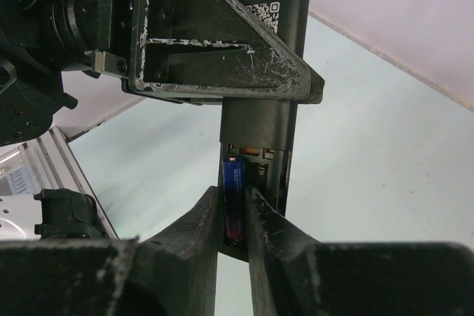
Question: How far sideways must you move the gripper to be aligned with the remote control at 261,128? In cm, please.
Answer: 1.4 centimeters to the right.

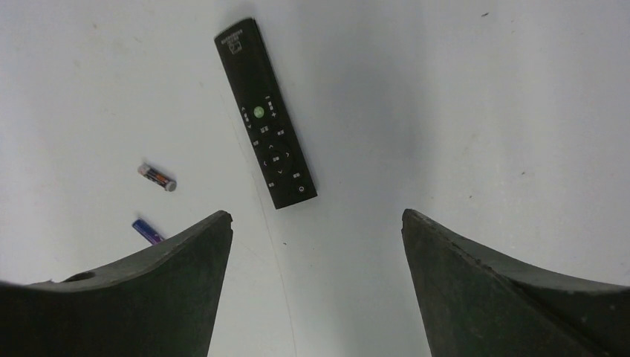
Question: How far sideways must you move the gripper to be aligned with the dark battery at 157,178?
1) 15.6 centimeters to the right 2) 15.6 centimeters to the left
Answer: 2

